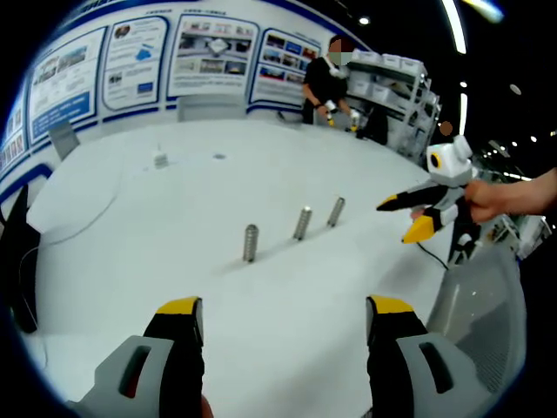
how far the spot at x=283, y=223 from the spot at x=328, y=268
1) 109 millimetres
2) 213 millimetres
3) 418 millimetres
1)
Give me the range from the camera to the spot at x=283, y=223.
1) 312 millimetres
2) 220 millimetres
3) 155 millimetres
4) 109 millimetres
1)
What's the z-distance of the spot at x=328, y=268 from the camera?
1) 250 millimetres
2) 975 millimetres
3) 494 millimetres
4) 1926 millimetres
1)
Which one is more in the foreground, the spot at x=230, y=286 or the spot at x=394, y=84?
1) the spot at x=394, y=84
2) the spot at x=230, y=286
2)
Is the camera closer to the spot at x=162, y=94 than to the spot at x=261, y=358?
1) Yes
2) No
2)
